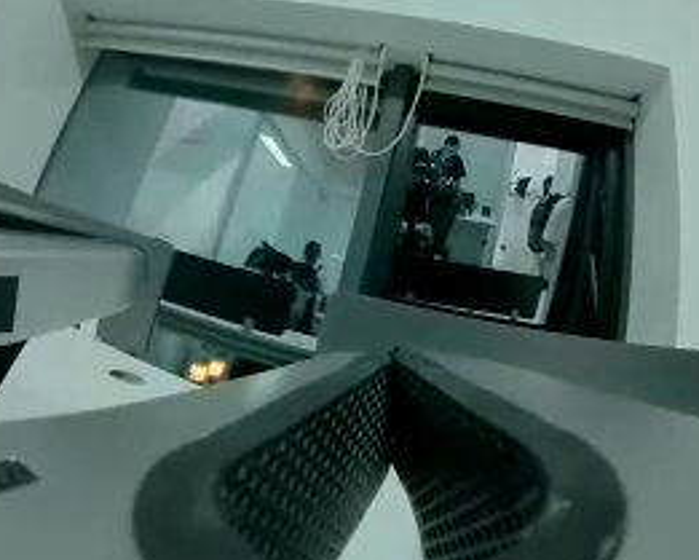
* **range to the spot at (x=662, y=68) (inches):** 32.5
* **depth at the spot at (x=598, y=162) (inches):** 45.8
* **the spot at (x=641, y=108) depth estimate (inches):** 38.5
